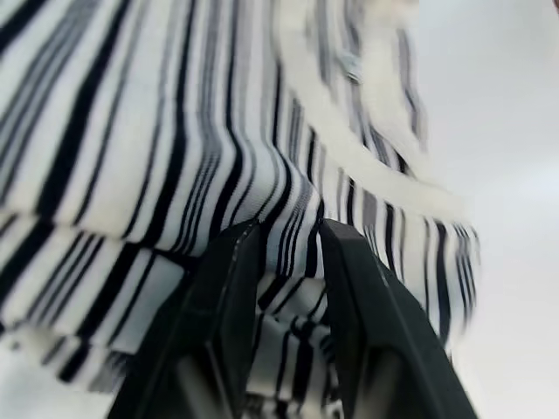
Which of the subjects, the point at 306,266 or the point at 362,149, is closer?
the point at 306,266

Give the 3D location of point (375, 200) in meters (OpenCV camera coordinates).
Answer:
(0.046, -0.010, 0.133)

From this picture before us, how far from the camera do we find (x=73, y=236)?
0.232 ft

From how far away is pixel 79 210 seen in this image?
2.81 inches

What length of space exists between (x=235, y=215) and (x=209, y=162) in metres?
0.02

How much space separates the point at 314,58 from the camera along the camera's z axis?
136 millimetres

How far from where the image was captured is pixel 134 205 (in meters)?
0.08

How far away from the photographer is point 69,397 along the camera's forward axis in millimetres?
71

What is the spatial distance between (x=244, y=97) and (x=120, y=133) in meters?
0.05

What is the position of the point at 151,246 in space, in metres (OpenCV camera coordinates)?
(-0.039, 0.008, 0.080)

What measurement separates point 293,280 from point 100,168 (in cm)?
7.0

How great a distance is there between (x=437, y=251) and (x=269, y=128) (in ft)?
0.35

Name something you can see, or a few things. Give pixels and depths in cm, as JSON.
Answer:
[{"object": "bunched layers", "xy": [104, 148], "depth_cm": 7.7}]

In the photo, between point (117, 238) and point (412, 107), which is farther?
point (412, 107)

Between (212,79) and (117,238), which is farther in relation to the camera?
(212,79)

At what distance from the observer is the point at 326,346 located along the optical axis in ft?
0.31

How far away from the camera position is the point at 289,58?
0.426ft

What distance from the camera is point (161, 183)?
0.272 feet
